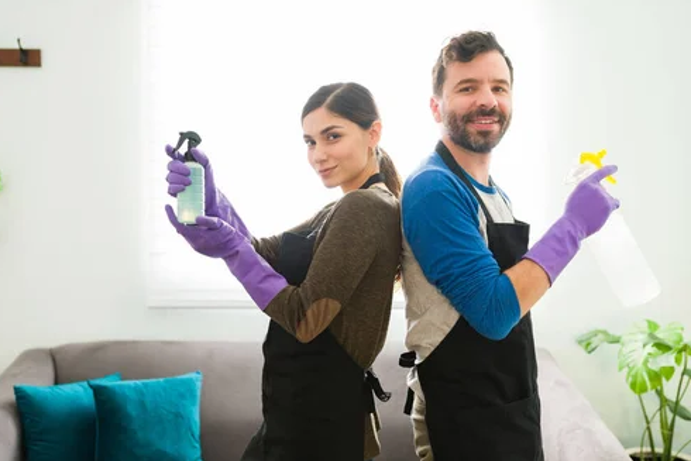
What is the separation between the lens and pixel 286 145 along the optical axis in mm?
2801

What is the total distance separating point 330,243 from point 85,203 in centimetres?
184

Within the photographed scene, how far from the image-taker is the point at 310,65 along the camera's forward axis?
9.16 ft

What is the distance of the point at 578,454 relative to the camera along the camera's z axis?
6.87 feet

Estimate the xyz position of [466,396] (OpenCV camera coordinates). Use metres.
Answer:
(0.20, 0.27, 1.25)

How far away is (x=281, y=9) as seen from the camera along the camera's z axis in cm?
278

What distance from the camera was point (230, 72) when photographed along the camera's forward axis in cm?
280

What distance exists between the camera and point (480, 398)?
1246 mm

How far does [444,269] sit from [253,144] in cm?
171

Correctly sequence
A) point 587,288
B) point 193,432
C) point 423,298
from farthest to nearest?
point 587,288, point 193,432, point 423,298

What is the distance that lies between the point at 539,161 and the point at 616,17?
0.59 metres

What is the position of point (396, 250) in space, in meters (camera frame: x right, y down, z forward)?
(0.09, 0.03, 1.30)

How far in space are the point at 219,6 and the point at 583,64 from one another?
4.39ft

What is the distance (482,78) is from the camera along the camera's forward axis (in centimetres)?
130

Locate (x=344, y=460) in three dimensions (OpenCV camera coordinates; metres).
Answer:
(0.00, 0.39, 1.28)

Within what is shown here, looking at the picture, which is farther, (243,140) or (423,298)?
(243,140)

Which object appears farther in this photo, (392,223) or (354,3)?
(354,3)

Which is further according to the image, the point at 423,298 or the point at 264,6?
the point at 264,6

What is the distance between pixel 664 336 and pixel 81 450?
73.4 inches

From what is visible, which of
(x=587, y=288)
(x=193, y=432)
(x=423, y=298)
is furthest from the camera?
(x=587, y=288)

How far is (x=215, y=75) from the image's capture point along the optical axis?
280 centimetres

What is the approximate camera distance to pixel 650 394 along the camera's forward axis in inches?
112

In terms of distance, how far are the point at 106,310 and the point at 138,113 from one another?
74 centimetres
